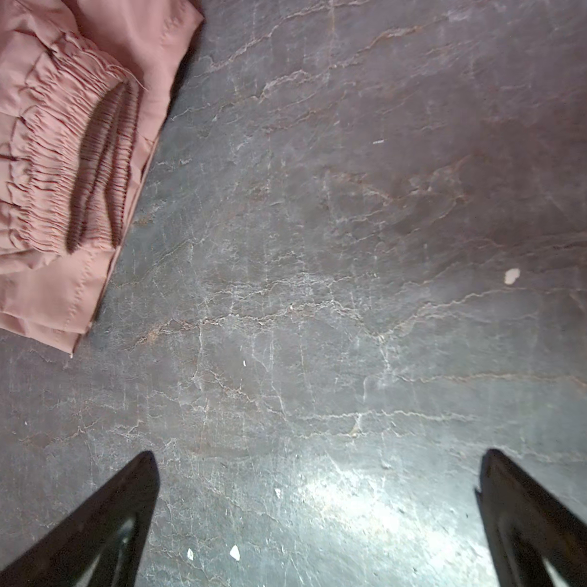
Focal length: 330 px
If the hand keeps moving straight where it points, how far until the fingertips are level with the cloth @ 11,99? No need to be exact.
Roughly 23 cm ahead of the tips.

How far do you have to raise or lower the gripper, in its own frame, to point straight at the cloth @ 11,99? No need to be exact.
Go 9 cm up.

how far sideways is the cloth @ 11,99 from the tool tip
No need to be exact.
That's 23 cm to the left.

